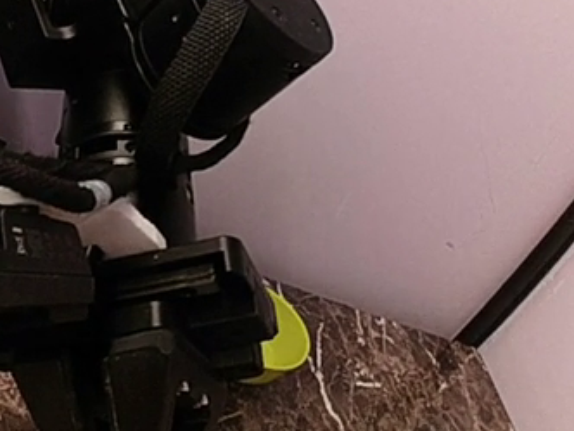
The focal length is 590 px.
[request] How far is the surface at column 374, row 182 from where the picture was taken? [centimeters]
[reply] 71.9 cm.
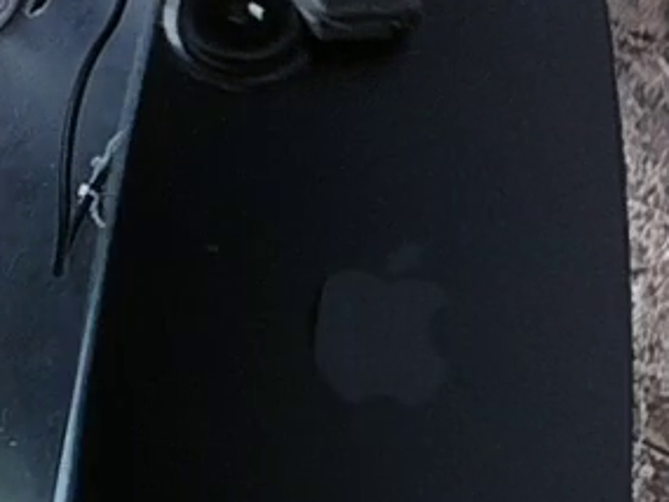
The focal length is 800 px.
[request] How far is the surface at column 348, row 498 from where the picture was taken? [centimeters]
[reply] 8.9 cm.
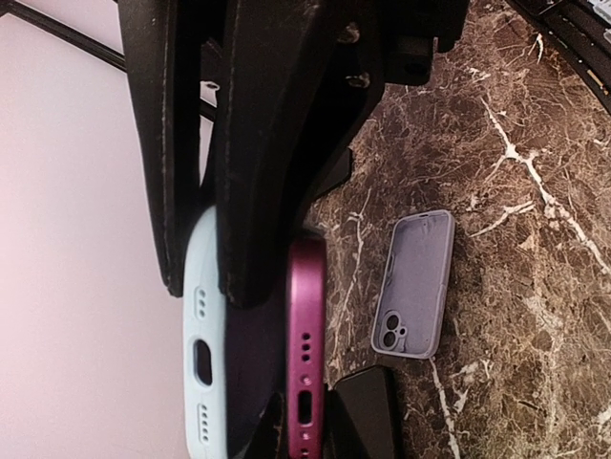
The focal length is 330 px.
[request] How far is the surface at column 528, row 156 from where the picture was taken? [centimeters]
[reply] 25.9 cm.
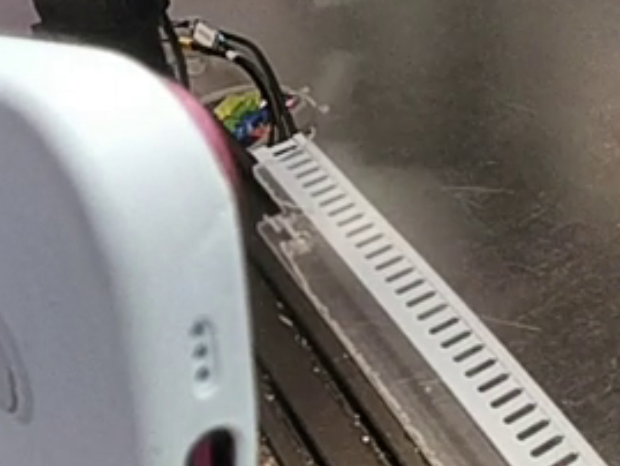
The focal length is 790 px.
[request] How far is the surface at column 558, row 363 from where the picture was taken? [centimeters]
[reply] 38.1 cm.
